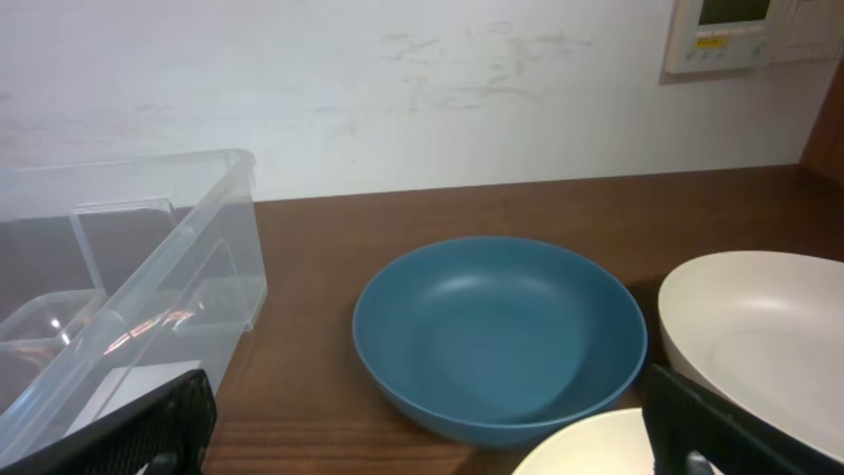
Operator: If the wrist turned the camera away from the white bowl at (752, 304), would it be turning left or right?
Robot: Left
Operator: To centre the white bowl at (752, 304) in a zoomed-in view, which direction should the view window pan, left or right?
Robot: Right
